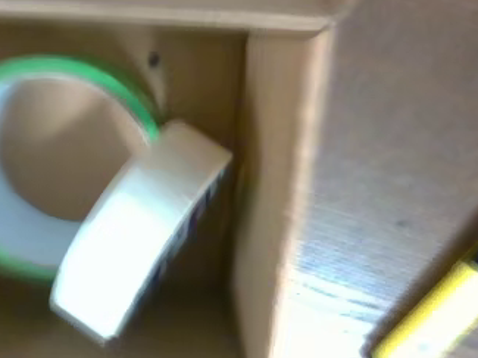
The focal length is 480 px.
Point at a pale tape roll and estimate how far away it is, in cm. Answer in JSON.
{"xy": [149, 208], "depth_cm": 16.5}
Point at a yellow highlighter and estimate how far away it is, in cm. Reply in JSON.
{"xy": [469, 293], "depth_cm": 25.6}
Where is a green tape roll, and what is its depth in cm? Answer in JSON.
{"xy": [18, 237], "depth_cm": 21.5}
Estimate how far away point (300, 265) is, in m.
0.27
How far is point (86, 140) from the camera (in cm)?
23.5
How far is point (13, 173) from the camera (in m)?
0.24
